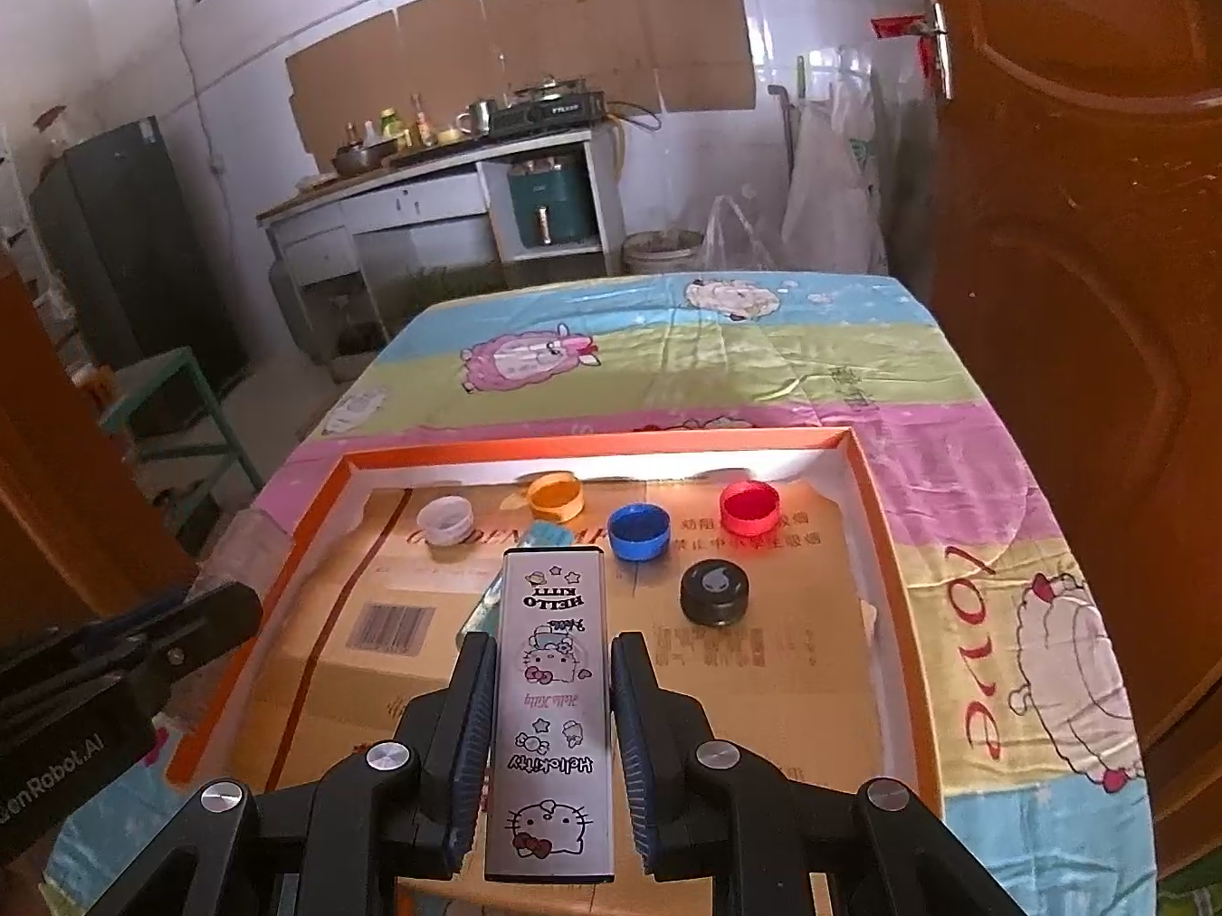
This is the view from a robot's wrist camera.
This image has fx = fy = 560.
Query: Compared with the white cap at [445, 518], is the orange-rimmed tray at [859, 482] on the right or the left in the picture?
[A] right [B] left
Result: [A]
Query: The blue cap at [639, 532] is the goal: which vertical direction on screen gets the white Hello Kitty case at [553, 703] there?
[A] up [B] down
Result: [A]
Query: Taking the orange-rimmed tray at [859, 482] as reference, does the blue cap at [639, 532] lie to the right or left of it in the picture?
[A] right [B] left
Result: [B]
Query: When the black cap at [715, 594] is moved over to the white Hello Kitty case at [553, 703], does it end up farther from the camera or closer to it?
[A] closer [B] farther
Result: [A]
Query: Would you say the white Hello Kitty case at [553, 703] is farther from the viewer than the red cap at [749, 508], or closer to the viewer?
[A] farther [B] closer
Result: [B]
Query: Seen from the camera, does the orange-rimmed tray at [859, 482] appear closer or farther than the white Hello Kitty case at [553, 703]?
[A] farther [B] closer
Result: [A]
Query: To reach the orange cap at [556, 495], which way would the red cap at [749, 508] need to slide across the image, right or left?
[A] left [B] right
Result: [A]
